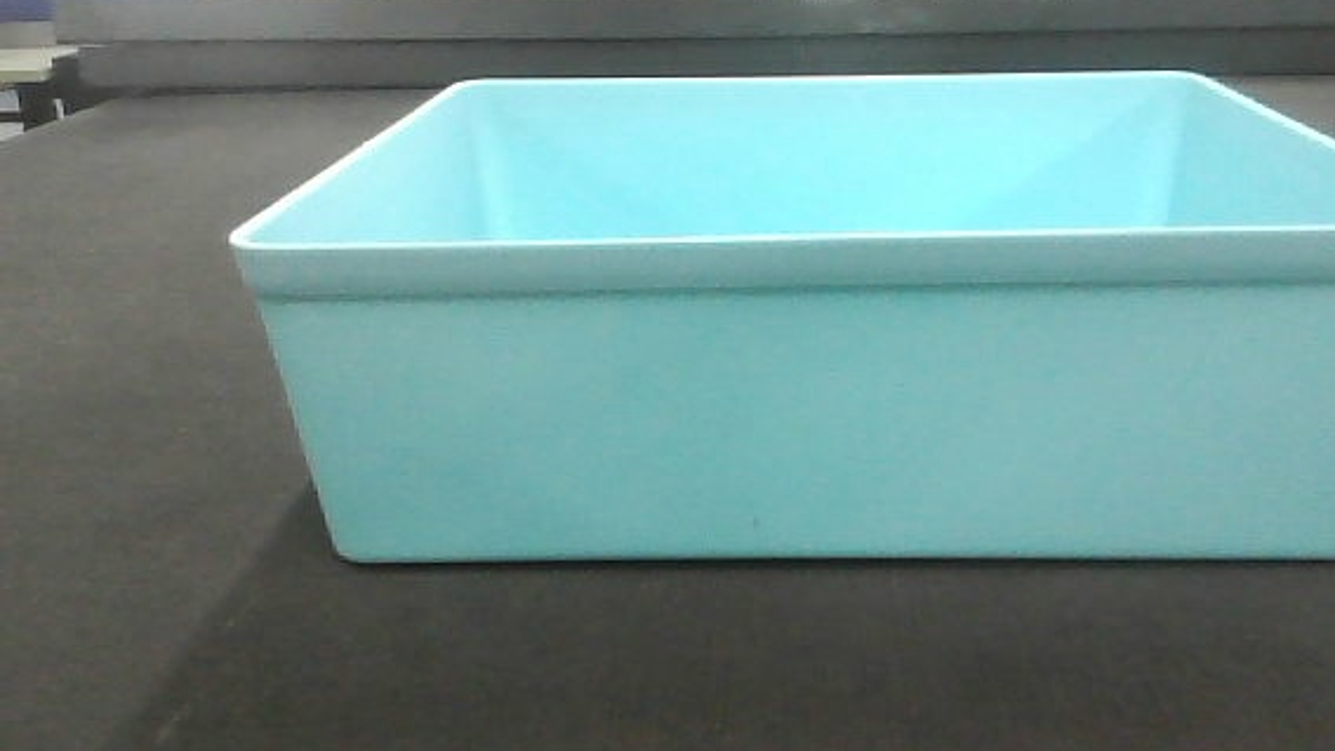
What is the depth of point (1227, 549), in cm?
32.6
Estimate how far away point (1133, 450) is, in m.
0.315
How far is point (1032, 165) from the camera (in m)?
0.511
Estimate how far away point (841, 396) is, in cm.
31.1
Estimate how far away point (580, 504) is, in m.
0.326
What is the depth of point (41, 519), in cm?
36.8
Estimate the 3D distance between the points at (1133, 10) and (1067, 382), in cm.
81.9
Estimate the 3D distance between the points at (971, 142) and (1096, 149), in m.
0.055
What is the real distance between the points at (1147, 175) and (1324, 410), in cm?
23.3
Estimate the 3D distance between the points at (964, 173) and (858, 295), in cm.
23.6
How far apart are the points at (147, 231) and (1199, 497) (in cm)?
60.0
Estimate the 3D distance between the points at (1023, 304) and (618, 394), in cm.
10.9
